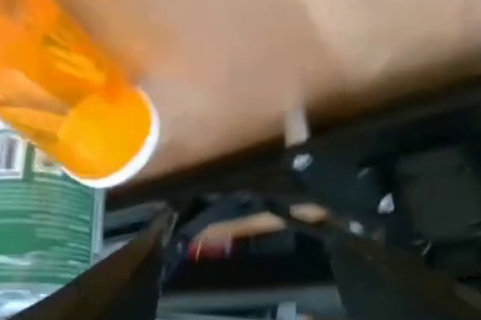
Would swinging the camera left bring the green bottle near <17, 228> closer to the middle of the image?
yes
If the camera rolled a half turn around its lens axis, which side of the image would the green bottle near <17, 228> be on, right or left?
right
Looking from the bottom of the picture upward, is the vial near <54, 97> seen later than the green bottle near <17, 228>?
yes
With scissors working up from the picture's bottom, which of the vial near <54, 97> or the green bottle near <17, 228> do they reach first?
the green bottle
